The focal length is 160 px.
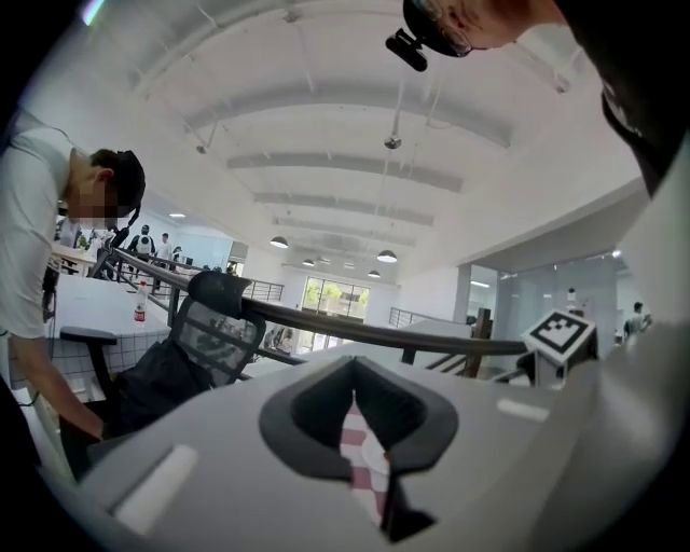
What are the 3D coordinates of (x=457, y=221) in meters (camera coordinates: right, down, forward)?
(2.324, -1.180, 3.023)

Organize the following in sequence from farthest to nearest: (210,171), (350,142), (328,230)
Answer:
(328,230), (210,171), (350,142)

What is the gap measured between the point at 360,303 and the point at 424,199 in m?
4.04

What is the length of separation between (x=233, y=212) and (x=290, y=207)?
173.8 centimetres

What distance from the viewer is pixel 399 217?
4.24m

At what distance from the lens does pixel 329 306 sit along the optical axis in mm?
6028

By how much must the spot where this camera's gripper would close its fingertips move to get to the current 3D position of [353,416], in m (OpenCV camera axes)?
(0.005, 0.410, 0.330)

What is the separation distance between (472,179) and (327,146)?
9.478 feet

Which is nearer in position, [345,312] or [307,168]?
[307,168]

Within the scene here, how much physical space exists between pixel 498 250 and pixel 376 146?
8.909 ft

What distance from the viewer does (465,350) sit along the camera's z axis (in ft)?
2.06

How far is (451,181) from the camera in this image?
109.95 inches

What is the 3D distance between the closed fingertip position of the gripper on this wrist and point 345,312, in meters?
6.01

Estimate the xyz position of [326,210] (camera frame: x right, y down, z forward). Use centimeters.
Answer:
(-68.1, -195.2, 460.7)

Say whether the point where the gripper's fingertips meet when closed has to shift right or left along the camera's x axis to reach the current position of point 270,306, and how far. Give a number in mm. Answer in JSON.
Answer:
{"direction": "left", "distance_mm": 366}

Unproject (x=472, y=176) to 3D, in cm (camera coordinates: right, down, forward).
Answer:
(239.5, -194.8, 241.3)

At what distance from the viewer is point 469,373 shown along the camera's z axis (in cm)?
192.6

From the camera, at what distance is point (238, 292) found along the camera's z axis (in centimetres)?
54.6

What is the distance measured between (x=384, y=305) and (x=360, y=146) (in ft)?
16.05

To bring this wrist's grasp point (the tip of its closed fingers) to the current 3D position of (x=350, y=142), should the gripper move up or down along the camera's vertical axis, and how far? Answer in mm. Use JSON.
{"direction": "up", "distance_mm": 2500}

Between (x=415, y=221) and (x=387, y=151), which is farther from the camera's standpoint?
(x=415, y=221)

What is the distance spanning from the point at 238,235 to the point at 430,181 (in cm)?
539.9

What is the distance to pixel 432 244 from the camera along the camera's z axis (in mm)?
4114

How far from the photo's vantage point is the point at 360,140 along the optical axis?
2410mm

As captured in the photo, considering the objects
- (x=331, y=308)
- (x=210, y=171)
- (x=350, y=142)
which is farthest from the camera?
(x=331, y=308)

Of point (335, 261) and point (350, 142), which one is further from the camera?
point (335, 261)

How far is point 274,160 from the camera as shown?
301.9cm
